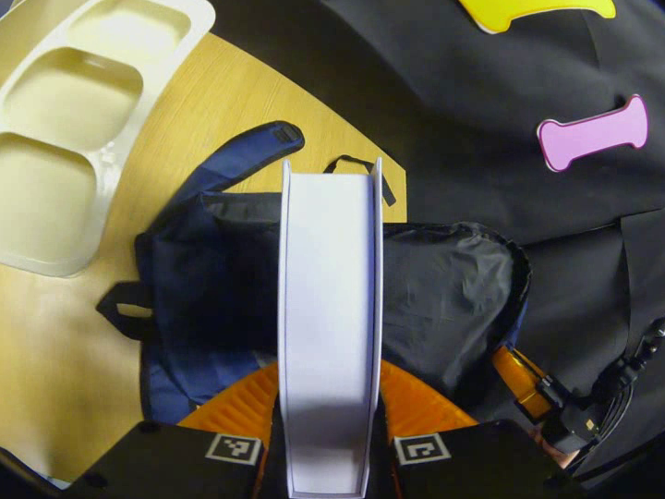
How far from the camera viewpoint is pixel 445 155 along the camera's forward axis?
60.3cm

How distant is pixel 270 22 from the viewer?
0.296 metres

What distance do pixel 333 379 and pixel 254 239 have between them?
227 mm

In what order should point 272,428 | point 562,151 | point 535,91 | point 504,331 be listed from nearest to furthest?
1. point 272,428
2. point 504,331
3. point 535,91
4. point 562,151

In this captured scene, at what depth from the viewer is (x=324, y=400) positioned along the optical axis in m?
0.104

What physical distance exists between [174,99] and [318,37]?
23.1 cm

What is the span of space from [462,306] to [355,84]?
42.5 cm

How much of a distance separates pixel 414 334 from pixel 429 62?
41.9 centimetres

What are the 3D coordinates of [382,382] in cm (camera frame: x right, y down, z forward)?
(2.2, 6.7, 11.6)

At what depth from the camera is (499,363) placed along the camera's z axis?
10.35 inches

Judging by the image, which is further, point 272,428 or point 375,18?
point 375,18

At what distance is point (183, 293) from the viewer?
26.2 cm

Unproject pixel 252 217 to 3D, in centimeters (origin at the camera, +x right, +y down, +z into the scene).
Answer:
(-8.5, -3.8, 30.1)

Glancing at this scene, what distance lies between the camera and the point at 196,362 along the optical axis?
0.267m

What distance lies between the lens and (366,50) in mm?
338

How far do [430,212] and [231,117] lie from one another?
57.9cm

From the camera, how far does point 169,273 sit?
251 mm

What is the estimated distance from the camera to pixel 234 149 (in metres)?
0.343

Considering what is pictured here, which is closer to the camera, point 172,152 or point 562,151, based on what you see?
point 172,152

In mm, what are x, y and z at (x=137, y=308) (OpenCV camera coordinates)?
(-194, 68, 240)

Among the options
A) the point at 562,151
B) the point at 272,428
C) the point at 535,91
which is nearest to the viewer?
the point at 272,428

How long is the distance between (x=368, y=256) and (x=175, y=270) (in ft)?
0.728
